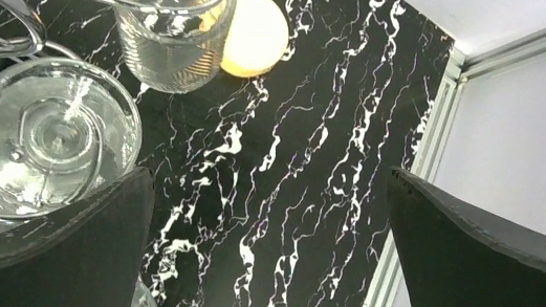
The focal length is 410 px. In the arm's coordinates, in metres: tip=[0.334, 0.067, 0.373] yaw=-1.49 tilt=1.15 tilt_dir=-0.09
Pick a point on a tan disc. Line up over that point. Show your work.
Tan disc: at (258, 36)
Going straight down, the gripper lands at: (162, 214)
Gap right in the picture ≈ 0.101 m
Gap up in the picture ≈ 0.220 m
Picture right, in the arm's axes = (cos(yaw), sin(yaw)) = (cos(-1.49), sin(-1.49)) = (0.081, -0.997)
Picture up, in the arm's axes = (-sin(yaw), cos(yaw)) = (0.997, 0.081)
Move = gap right * picture right + gap up * picture up = 0.101 * (0.081, -0.997) + 0.220 * (0.997, 0.081) = (0.228, -0.083) m
Target = tip + move = (0.334, 0.067) + (0.228, -0.083) = (0.562, -0.016) m
Length of the move = sqrt(0.228^2 + (-0.083)^2) = 0.243 m
Lined up to begin with (within 0.02 m)? 0.243 >= 0.02, so no
